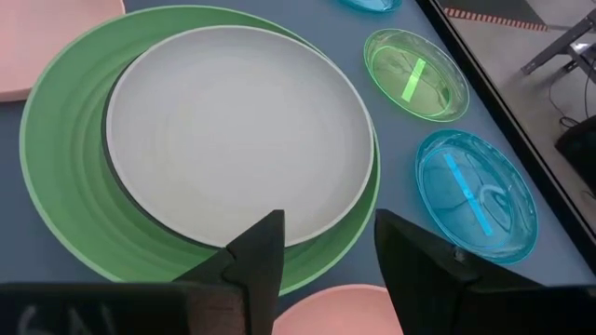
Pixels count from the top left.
If the pink plate seen at [42, 23] were slid sideways to the farther side edge of the photo, which edge would it reach, left or right? right
Would cropping away the right half of this picture keep the part of the pink plate seen at [42, 23] in view? yes
